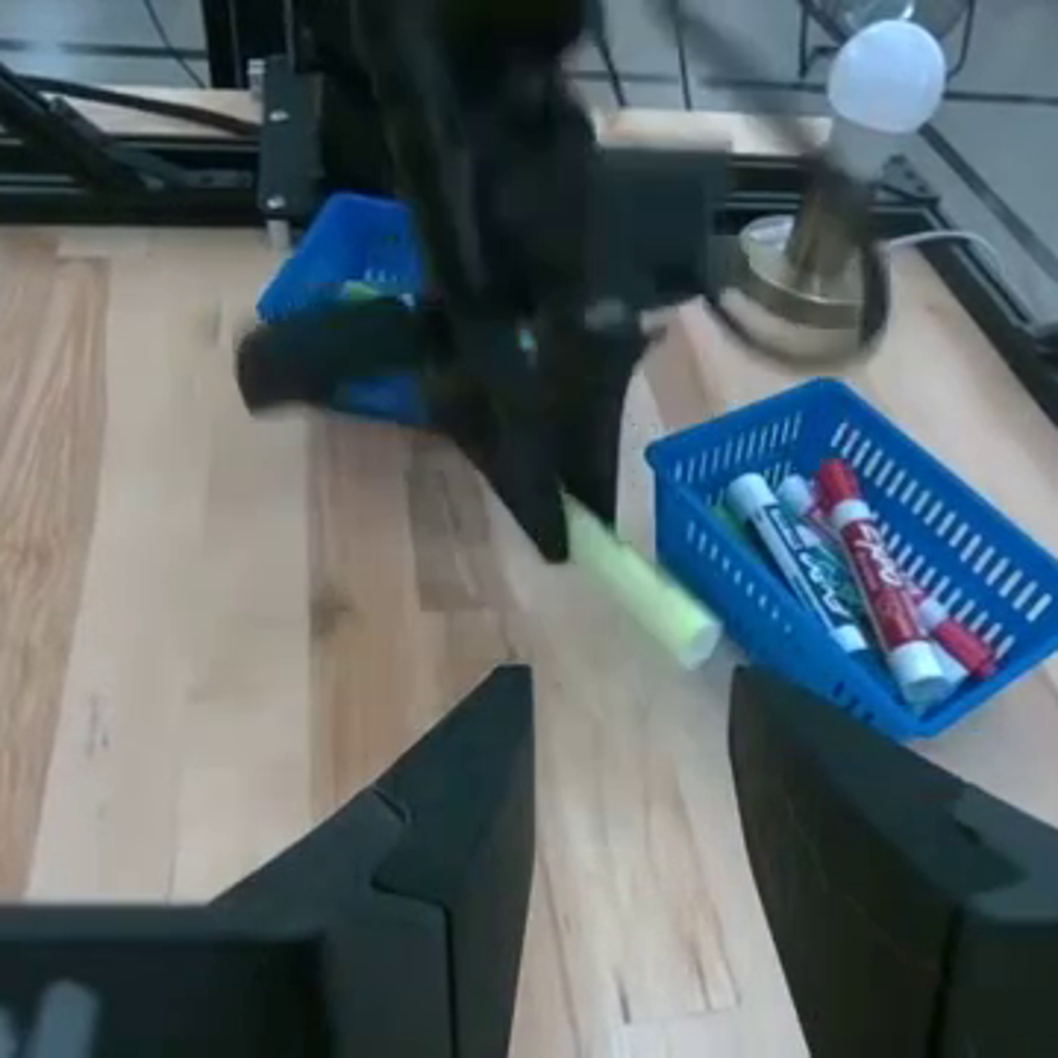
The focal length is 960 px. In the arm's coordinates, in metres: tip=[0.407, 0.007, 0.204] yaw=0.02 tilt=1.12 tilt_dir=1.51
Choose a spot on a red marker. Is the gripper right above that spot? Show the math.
Red marker: pixel (874, 568)
Going straight down, the gripper lands: below the image
Error right in the image ≈ 0.152 m
Error up in the image ≈ 0.191 m
Image right, in the arm's axes = (cos(yaw), sin(yaw)) = (cos(0.02), sin(0.02)) = (1.000, 0.020)
Image up, in the arm's axes = (-sin(yaw), cos(yaw)) = (-0.020, 1.000)
Move = error right × image right + error up × image up = 0.152 × (1.000, 0.020) + 0.191 × (-0.020, 1.000) = (0.148, 0.194) m
Goal = tip + move = (0.407, 0.007) + (0.148, 0.194) = (0.555, 0.201) m
Distance to move = √(0.148² + 0.194²) = 0.244 m
Lined up (within 0.02 m)? 0.244 ≥ 0.02, so no
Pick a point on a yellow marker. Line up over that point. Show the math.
Yellow marker: pixel (639, 583)
Going straight down, the gripper lands: below the image
Error right in the image ≈ 0.043 m
Error up in the image ≈ 0.140 m
Image right, in the arm's axes = (cos(yaw), sin(yaw)) = (cos(0.02), sin(0.02)) = (1.000, 0.020)
Image up, in the arm's axes = (-sin(yaw), cos(yaw)) = (-0.020, 1.000)
Move = error right × image right + error up × image up = 0.043 × (1.000, 0.020) + 0.140 × (-0.020, 1.000) = (0.040, 0.141) m
Goal = tip + move = (0.407, 0.007) + (0.040, 0.141) = (0.447, 0.148) m
Distance to move = √(0.040² + 0.141²) = 0.147 m
Lined up already (within 0.02 m)? 0.147 ≥ 0.02, so no
